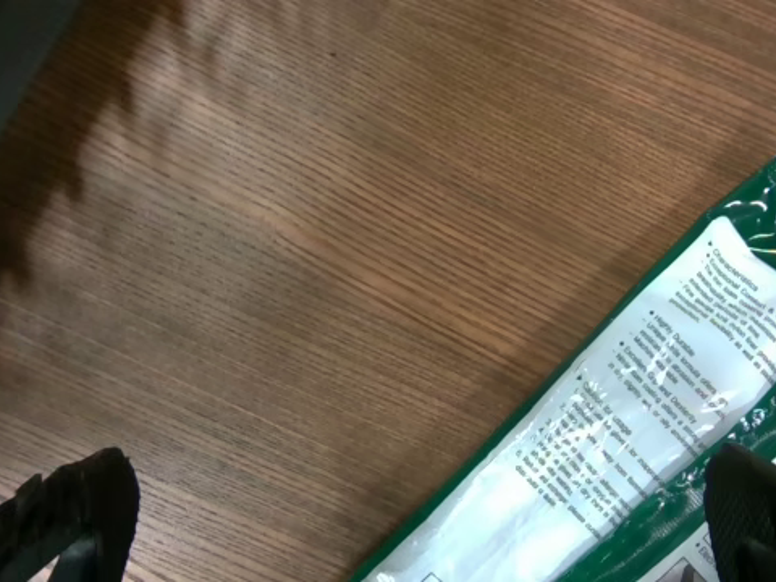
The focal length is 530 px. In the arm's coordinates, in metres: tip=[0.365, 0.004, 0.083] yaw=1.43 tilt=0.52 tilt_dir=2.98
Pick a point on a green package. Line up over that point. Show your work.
Green package: pixel (771, 346)
Where the gripper would land: (425, 402)
Offset right in the image ≈ 0.118 m
Offset up in the image ≈ 0.022 m
Image right, in the arm's axes = (cos(yaw), sin(yaw)) = (cos(1.43), sin(1.43)) = (0.140, 0.990)
Image up, in the arm's axes = (-sin(yaw), cos(yaw)) = (-0.990, 0.140)
Move = offset right · image right + offset up · image up = 0.118 · (0.140, 0.990) + 0.022 · (-0.990, 0.140) = (-0.005, 0.120) m
Target = tip + move = (0.365, 0.004) + (-0.005, 0.120) = (0.360, 0.124) m
Length of the move = √((-0.005)² + 0.120²) = 0.120 m
Already lined up (within 0.02 m)? 0.120 ≥ 0.02, so no
